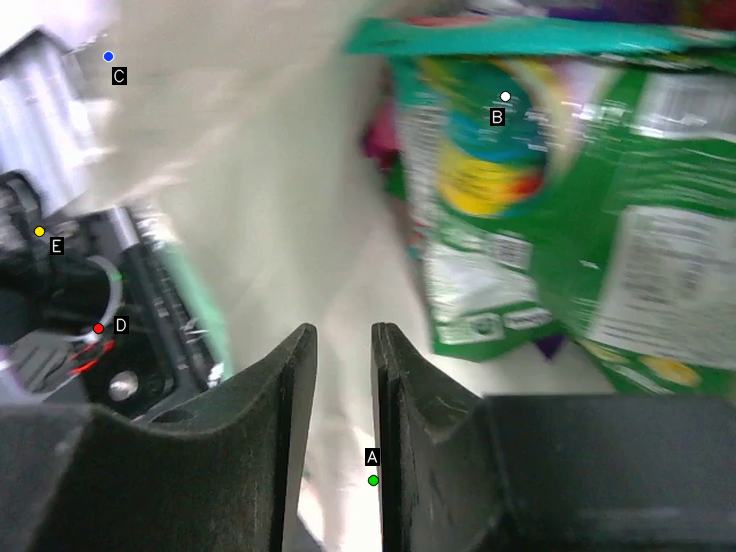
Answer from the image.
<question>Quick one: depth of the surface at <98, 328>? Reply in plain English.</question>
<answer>From where the picture was taken, the surface at <98, 328> is about 32.9 centimeters away.</answer>
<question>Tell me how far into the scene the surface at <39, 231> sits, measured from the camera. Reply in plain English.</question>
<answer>The z-distance from the camera to the surface at <39, 231> is 26.9 centimeters.</answer>
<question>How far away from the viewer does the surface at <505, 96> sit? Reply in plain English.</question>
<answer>The range from the camera to the surface at <505, 96> is 14.5 centimeters.</answer>
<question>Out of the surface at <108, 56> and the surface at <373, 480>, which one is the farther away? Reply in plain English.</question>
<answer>Of the surface at <108, 56> and the surface at <373, 480>, the one farther from the camera is the surface at <108, 56>.</answer>
